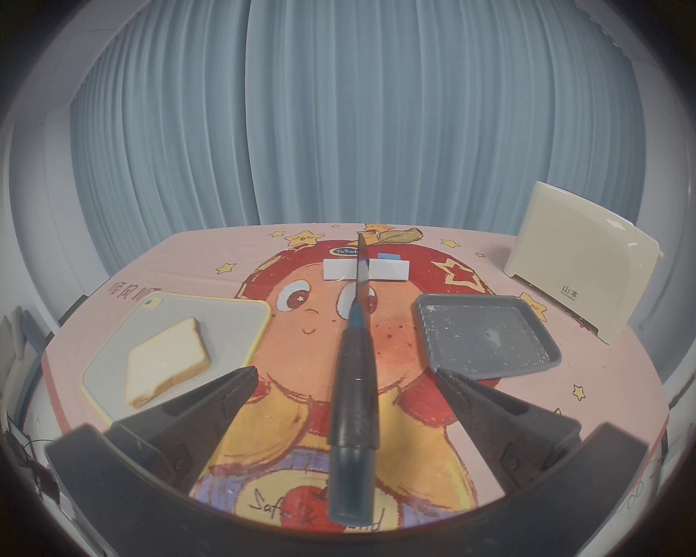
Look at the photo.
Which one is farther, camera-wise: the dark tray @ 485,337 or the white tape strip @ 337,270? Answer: the white tape strip
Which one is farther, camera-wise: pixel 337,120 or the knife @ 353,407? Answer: pixel 337,120
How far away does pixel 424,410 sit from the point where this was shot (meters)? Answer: 0.117 m
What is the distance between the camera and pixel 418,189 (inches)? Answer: 32.3 in
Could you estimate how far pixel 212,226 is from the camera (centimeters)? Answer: 103.4 cm
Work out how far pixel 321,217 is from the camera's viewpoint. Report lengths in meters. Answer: 0.967 m
